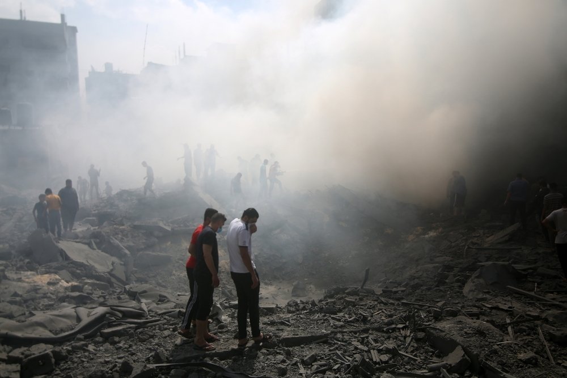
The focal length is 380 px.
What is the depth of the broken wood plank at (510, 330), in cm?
430.5
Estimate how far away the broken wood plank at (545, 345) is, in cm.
395.9
